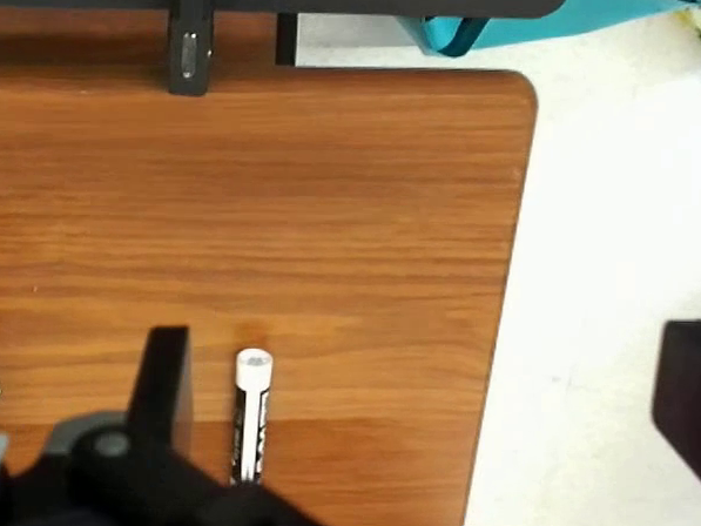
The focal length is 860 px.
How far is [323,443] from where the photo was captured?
1.607ft

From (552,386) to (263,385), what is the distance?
1068 mm

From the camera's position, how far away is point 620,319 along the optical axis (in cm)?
139.3

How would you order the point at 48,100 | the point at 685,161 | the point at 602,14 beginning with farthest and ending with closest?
the point at 685,161 > the point at 602,14 > the point at 48,100

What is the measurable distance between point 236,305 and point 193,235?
46 millimetres

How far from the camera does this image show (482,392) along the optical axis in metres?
0.488

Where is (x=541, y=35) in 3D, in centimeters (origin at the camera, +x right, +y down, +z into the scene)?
(20.4, -24.5, 94.6)

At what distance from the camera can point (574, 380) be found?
1438mm

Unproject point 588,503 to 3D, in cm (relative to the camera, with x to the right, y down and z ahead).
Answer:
(41.9, 42.5, 157.1)

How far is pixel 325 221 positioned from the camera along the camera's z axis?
42.5 cm

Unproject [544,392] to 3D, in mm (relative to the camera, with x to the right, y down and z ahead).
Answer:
(314, 212, 1443)

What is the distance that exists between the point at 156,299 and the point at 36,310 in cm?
6.1

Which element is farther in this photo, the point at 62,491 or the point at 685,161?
the point at 685,161

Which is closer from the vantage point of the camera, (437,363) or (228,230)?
(228,230)

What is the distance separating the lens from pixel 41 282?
418 millimetres

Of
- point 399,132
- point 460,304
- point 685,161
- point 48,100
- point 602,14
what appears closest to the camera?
point 48,100

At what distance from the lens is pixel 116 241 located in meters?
0.414

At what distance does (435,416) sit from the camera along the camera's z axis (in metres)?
0.491

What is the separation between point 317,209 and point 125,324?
0.116 meters

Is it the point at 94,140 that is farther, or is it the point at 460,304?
the point at 460,304

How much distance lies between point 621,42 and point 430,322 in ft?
2.772

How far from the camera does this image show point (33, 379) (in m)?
0.444

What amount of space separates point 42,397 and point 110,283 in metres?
0.080
